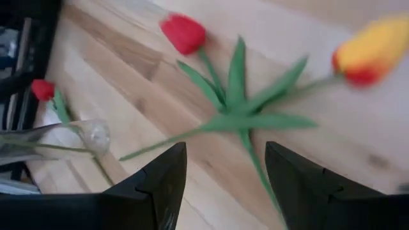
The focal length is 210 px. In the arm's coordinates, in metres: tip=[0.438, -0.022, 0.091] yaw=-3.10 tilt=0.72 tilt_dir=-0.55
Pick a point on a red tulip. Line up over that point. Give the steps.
Red tulip: at (182, 31)
Spot straight below the gripper: (279, 138)
Gap right in the picture ≈ -0.079 m
Gap up in the picture ≈ 0.101 m
Picture right, in the arm's axes = (cos(yaw), sin(yaw)) = (cos(-3.10), sin(-3.10)) = (-0.999, -0.042)
Picture up, in the arm's axes = (-sin(yaw), cos(yaw)) = (0.042, -0.999)
Move = gap right * picture right + gap up * picture up = -0.079 * (-0.999, -0.042) + 0.101 * (0.042, -0.999) = (0.083, -0.098) m
Goal = tip + move = (0.438, -0.022) + (0.083, -0.098) = (0.521, -0.120) m
Distance to move = sqrt(0.083^2 + (-0.098)^2) = 0.128 m
Already lined up (within 0.02 m)? 0.128 >= 0.02, so no
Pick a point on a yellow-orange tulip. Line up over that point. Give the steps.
Yellow-orange tulip: at (367, 54)
Spot straight below the gripper: (279, 138)
Gap right in the picture ≈ 0.062 m
Gap up in the picture ≈ 0.058 m
Picture right, in the arm's axes = (cos(yaw), sin(yaw)) = (cos(-3.10), sin(-3.10)) = (-0.999, -0.042)
Picture up, in the arm's axes = (-sin(yaw), cos(yaw)) = (0.042, -0.999)
Move = gap right * picture right + gap up * picture up = 0.062 * (-0.999, -0.042) + 0.058 * (0.042, -0.999) = (-0.060, -0.061) m
Goal = tip + move = (0.438, -0.022) + (-0.060, -0.061) = (0.378, -0.083) m
Distance to move = sqrt((-0.060)^2 + (-0.061)^2) = 0.086 m
Already lined up (within 0.02 m)? 0.086 >= 0.02, so no
